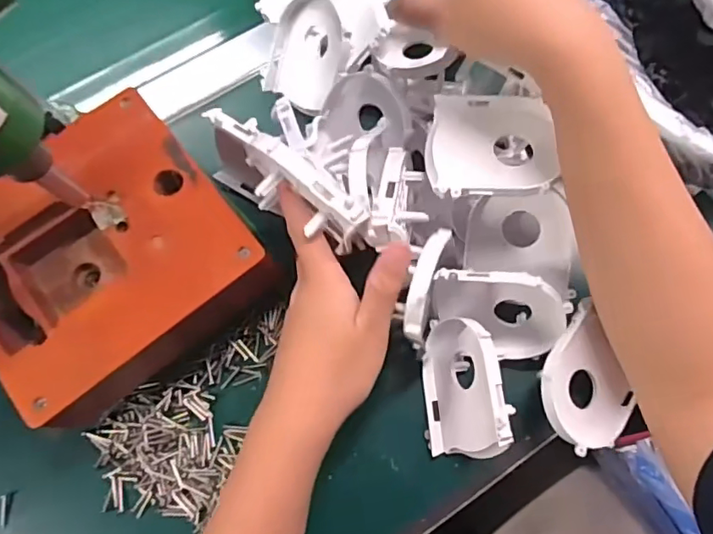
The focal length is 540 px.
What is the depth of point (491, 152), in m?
0.315
